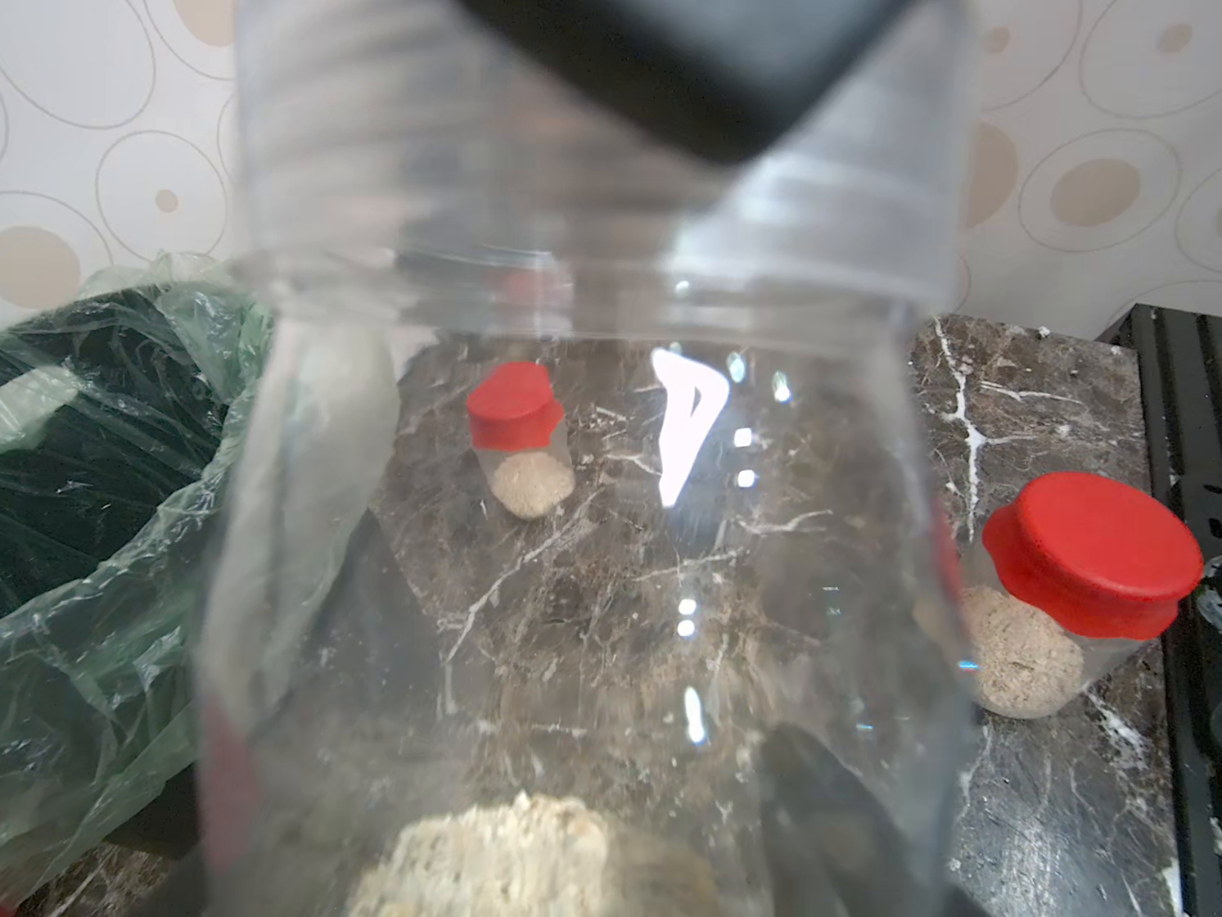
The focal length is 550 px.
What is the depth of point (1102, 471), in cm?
41.4
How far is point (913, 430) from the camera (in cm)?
46.4
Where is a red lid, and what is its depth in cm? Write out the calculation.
Position in the image: (1093, 553)
Endpoints: (1052, 616), (1133, 487)
Size in the image = √((1133 - 1052)² + (616 - 487)²) = 152 px
True size ≈ 7.1 cm
Distance = focal length · true size / size in the image = 550 · 7.1 / 152 = 25.7 cm
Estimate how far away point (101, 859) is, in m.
0.331
